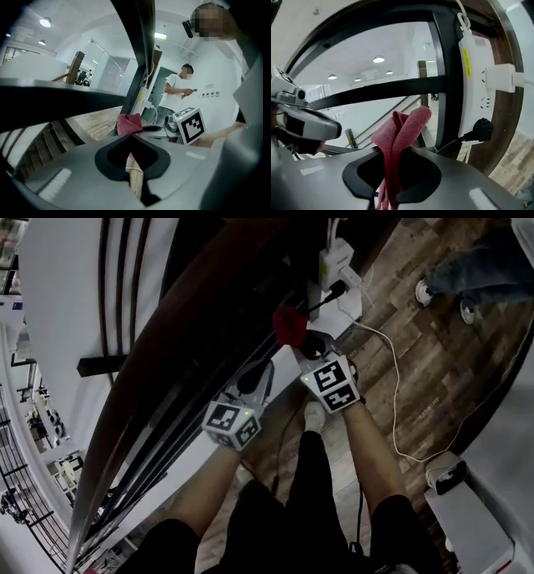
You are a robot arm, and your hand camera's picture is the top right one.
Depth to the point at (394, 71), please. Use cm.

641.3cm

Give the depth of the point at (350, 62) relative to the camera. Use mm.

3973mm

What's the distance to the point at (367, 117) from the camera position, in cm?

160.1cm

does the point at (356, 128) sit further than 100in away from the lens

nope

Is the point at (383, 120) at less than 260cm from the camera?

yep

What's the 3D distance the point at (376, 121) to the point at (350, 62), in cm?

484.1cm

